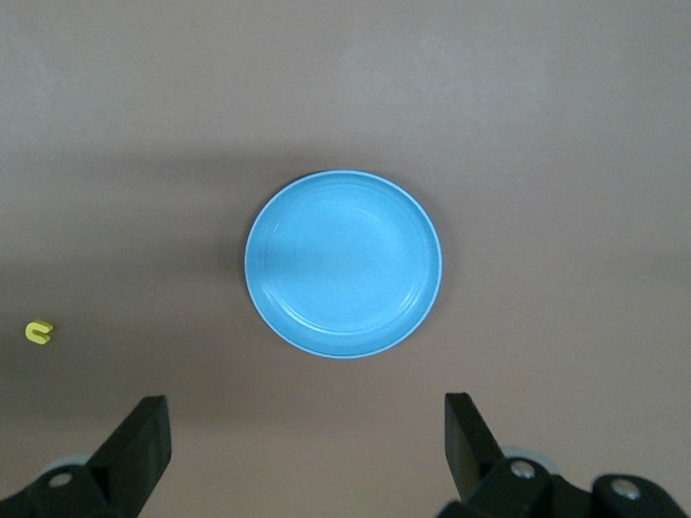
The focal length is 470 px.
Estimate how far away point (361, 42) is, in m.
0.44
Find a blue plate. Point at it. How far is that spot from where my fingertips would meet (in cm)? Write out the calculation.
Where the fingertips would meet: at (308, 401), depth ≈ 16.4 cm
Blue plate: at (343, 253), depth ≈ 48.4 cm
Forward = object depth - fingertip depth = 48.4 - 16.4 = 32.0 cm
Right of the fingertips ≈ 1.5 cm
Down from the fingertips ≈ -3.6 cm
Distance = sqrt(forward^2 + right^2 + down^2) = sqrt(32.0^2 + 1.5^2 + (-3.6)^2) = 32.2 cm
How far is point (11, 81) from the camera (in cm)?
46.1
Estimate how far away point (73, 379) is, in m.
0.53
